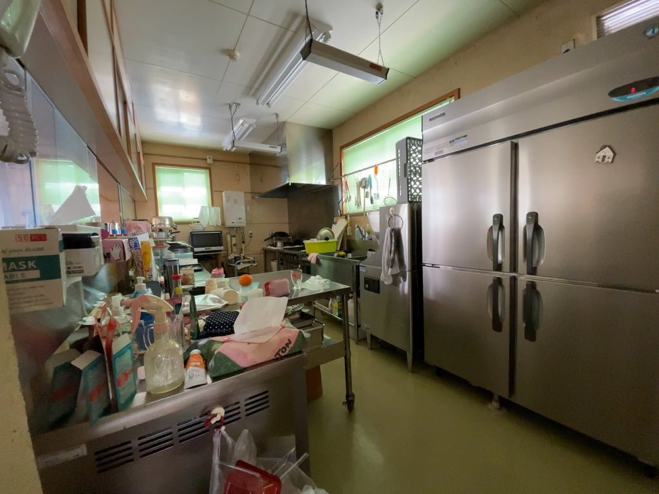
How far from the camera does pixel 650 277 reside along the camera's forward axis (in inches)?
43.1

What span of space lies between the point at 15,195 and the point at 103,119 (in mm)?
544

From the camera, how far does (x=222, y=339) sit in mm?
854

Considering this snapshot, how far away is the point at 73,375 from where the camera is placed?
583 millimetres

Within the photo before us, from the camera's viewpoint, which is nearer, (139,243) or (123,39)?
(139,243)

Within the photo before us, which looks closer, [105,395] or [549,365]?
[105,395]

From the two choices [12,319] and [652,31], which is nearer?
[12,319]

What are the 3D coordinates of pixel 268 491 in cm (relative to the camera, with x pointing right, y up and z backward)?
(-16, -62, -64)

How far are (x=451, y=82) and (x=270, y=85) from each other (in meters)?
1.73

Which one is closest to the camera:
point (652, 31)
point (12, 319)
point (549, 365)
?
point (12, 319)

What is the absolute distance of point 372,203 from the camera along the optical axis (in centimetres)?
329

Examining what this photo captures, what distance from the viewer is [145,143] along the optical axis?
4062 millimetres

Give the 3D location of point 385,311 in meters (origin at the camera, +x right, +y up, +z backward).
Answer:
(0.52, -0.60, -2.35)

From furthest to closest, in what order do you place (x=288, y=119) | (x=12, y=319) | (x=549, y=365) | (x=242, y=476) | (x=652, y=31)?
(x=288, y=119) → (x=549, y=365) → (x=652, y=31) → (x=242, y=476) → (x=12, y=319)

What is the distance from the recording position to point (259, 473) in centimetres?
66

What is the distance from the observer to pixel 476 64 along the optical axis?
7.17 ft

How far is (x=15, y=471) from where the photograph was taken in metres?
0.39

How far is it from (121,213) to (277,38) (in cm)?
239

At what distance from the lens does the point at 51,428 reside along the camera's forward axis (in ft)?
1.73

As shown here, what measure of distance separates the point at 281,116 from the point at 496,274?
10.5ft

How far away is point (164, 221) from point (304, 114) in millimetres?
2270

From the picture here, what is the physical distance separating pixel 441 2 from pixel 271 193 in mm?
3361

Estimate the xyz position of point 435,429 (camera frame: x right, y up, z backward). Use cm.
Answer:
(65, -112, -153)
